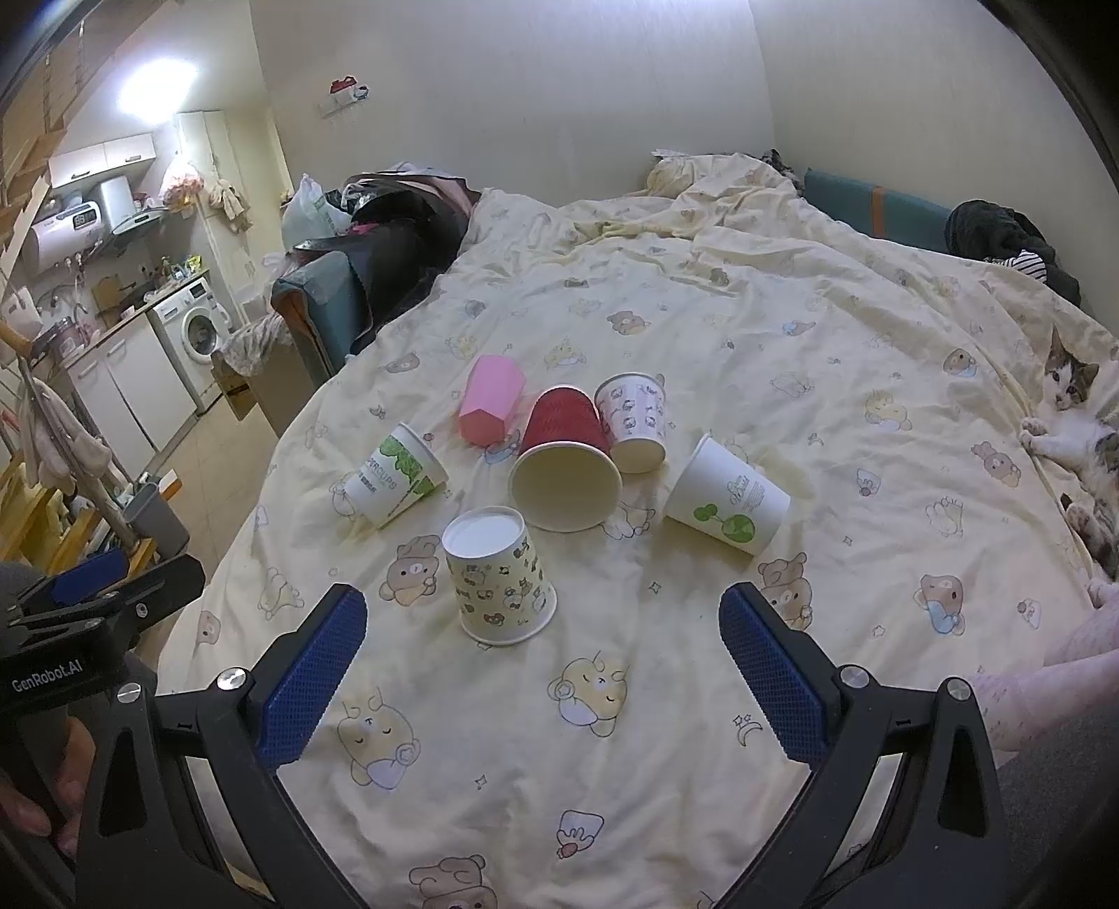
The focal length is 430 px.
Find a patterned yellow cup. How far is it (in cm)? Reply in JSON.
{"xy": [499, 574], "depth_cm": 24.5}
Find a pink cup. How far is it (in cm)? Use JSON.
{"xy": [490, 399], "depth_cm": 43.3}
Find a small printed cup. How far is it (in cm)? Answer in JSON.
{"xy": [633, 420], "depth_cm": 35.8}
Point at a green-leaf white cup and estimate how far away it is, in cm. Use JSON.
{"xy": [394, 476], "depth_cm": 36.0}
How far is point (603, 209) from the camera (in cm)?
120.1
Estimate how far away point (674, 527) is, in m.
0.322
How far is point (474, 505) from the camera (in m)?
0.379
